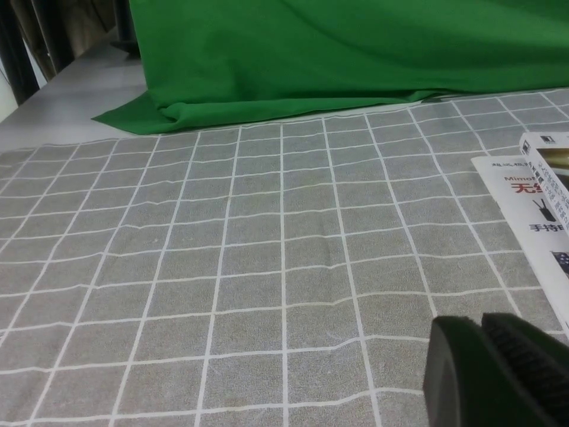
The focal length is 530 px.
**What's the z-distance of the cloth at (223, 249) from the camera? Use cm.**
Approximately 45.0 cm

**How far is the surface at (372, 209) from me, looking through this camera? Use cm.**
Approximately 47.2 cm

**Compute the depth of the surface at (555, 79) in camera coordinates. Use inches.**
Approximately 25.4 in

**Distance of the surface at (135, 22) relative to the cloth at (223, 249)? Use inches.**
Approximately 14.0 in

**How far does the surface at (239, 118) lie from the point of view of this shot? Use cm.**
Approximately 68.0 cm

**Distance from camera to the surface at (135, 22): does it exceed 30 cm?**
Yes

